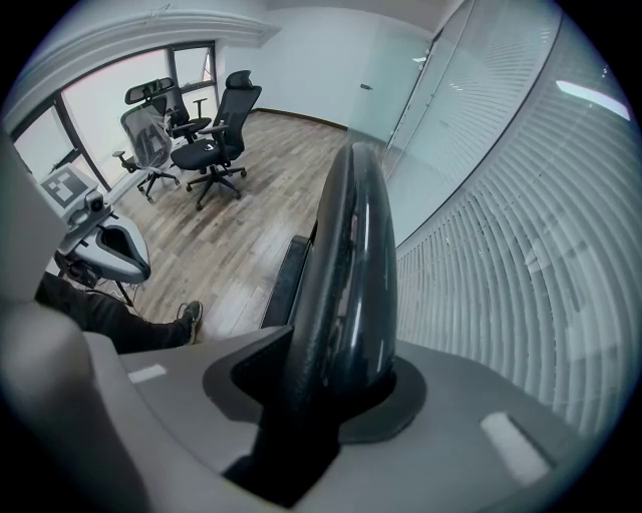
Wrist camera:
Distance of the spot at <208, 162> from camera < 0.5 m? nope
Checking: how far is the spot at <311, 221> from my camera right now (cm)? 135.0 cm
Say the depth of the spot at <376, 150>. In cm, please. 255.8 cm
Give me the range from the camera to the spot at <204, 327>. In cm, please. 79.2 cm
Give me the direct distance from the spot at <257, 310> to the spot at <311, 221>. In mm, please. 857 mm
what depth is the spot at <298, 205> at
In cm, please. 142.5 cm
